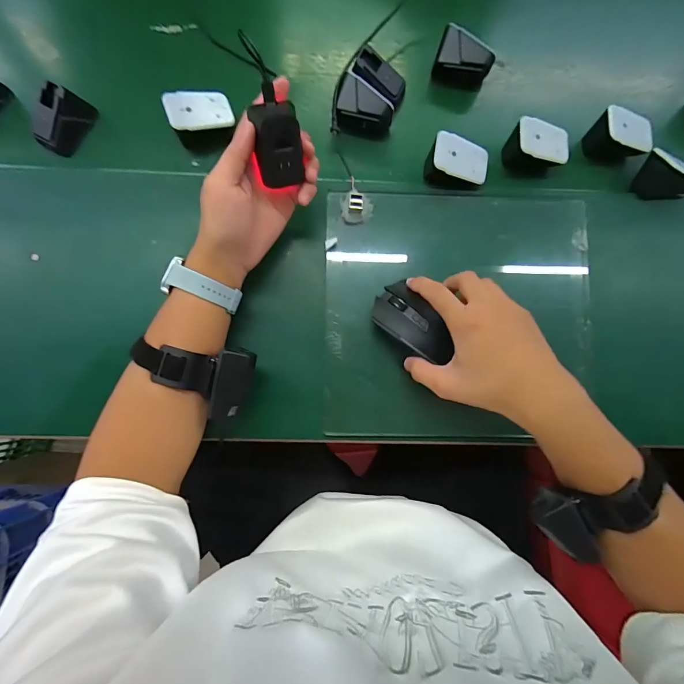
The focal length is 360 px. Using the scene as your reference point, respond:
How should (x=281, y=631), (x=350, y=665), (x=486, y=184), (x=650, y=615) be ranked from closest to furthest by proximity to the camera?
(x=350, y=665) → (x=281, y=631) → (x=650, y=615) → (x=486, y=184)

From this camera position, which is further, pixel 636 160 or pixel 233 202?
pixel 636 160

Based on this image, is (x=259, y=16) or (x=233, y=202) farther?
(x=259, y=16)

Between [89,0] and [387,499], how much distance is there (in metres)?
1.077

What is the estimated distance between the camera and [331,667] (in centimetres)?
22.5

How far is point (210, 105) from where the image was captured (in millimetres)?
402

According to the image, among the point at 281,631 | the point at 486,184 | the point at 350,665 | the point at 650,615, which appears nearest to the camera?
the point at 350,665

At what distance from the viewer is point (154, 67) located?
34.51 inches

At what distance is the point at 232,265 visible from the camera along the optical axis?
1.143ft

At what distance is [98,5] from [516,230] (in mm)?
950

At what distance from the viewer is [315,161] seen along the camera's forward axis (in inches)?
13.66

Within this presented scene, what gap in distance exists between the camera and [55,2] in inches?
28.33

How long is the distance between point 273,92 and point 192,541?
393 mm

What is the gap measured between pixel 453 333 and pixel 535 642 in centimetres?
23.1

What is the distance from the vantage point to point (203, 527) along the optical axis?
49.2 cm

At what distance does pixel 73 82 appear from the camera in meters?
0.875

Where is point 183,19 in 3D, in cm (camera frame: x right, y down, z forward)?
(-34.6, -70.5, 79.4)

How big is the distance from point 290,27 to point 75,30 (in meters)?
0.460

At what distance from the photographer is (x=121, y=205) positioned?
2.170ft

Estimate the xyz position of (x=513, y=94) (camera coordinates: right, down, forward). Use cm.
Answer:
(21.8, -31.5, 46.2)

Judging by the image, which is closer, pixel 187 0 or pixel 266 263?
pixel 266 263

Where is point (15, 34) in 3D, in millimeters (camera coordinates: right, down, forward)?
(-688, -648, 766)

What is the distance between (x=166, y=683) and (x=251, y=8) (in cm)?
113.1
